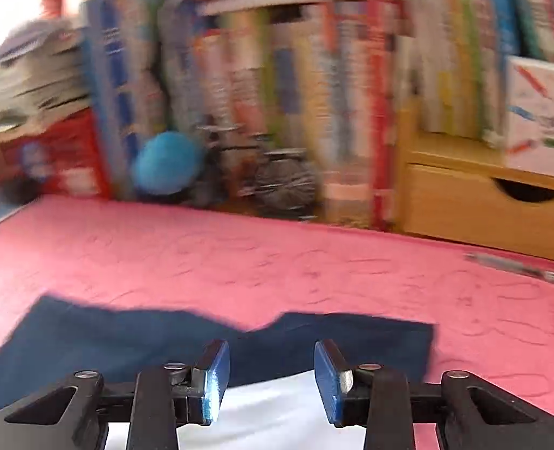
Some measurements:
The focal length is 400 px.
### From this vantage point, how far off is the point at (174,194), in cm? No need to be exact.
48 cm

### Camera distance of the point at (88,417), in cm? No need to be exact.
7 cm

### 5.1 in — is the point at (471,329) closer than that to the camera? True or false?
false

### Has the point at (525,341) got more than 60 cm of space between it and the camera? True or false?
false

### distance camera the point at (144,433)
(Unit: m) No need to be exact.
0.06 m

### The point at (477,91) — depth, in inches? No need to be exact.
14 in

